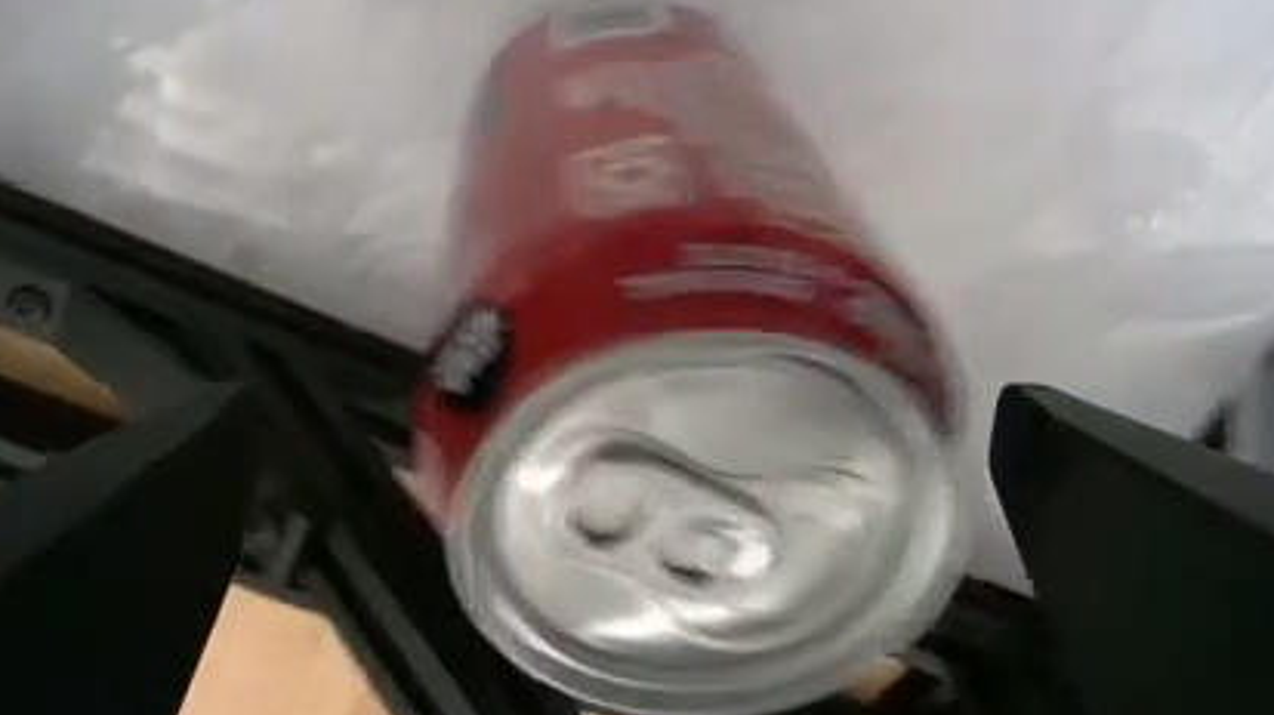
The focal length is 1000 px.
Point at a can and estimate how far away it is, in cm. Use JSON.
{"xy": [686, 399], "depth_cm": 9.8}
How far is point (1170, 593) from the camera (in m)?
0.078
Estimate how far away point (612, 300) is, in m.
0.098
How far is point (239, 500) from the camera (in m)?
0.103
